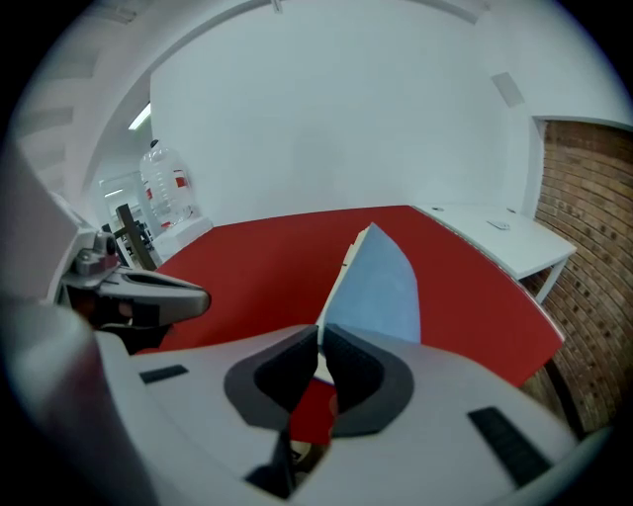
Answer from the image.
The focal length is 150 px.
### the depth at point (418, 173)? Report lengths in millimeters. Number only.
630

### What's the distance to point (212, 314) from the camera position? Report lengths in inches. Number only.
10.0

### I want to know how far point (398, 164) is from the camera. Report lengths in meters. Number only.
0.625

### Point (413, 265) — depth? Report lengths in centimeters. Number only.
30.8

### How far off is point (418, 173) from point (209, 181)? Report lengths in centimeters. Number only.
116.5

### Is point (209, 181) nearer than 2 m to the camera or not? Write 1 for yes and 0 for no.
1

